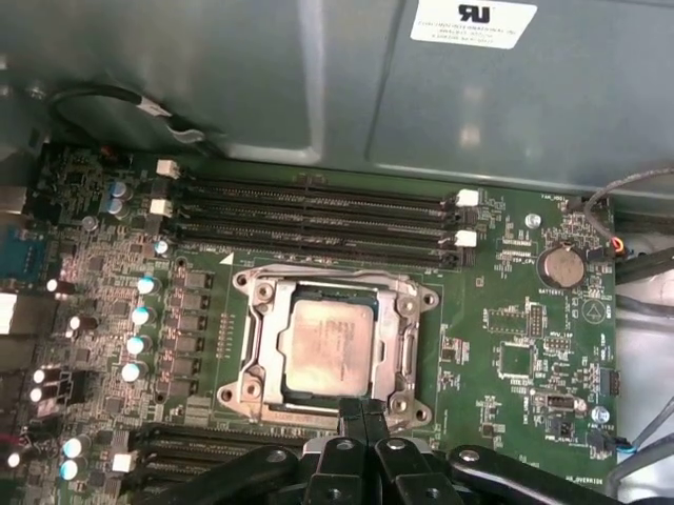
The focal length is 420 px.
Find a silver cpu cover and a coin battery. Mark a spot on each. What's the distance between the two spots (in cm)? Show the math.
Silver cpu cover: at (272, 339), depth ≈ 19.8 cm
Coin battery: at (558, 269), depth ≈ 20.7 cm
Offset in the image plane ≈ 14.5 cm
Depth offset = 20.7 − 19.8 = 0.9 cm
Straight-line distance = √(offset in the image plane² + depth offset²) = √(14.5² + 0.9²) = 14.5 cm
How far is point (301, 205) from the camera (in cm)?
21.2
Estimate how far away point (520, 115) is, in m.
0.156
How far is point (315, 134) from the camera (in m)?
0.188
